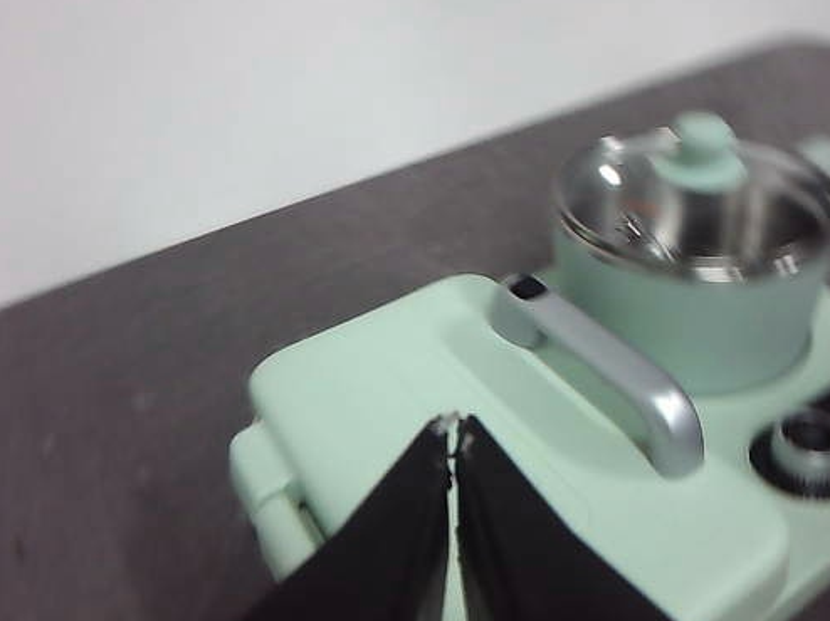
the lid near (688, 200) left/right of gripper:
right
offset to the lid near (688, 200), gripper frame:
right 13.1 cm, then down 4.8 cm, then forward 31.0 cm
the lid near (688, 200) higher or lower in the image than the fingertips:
higher
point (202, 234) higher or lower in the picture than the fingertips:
higher
